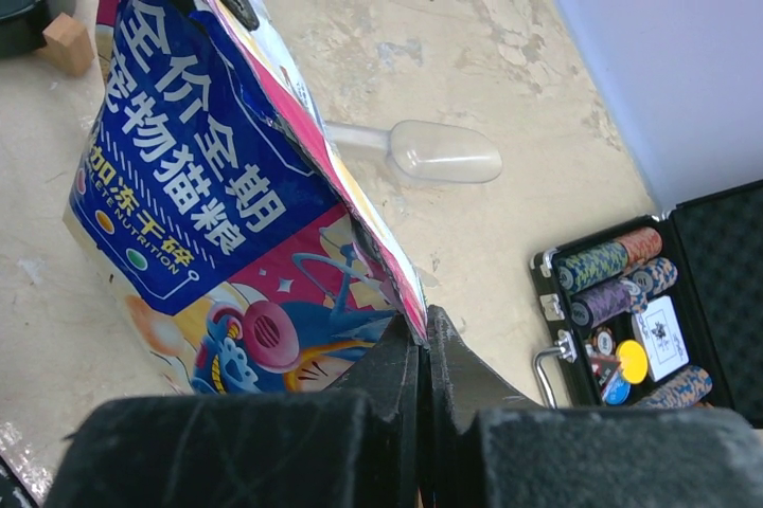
What's the forward offset of the pet food bag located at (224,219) from the fingertips along the tool axis?
A: 1.5 in
B: 3.3 in
Answer: A
Check whether the pet food bag lies right of the TCP.
A: Yes
B: No
Answer: B
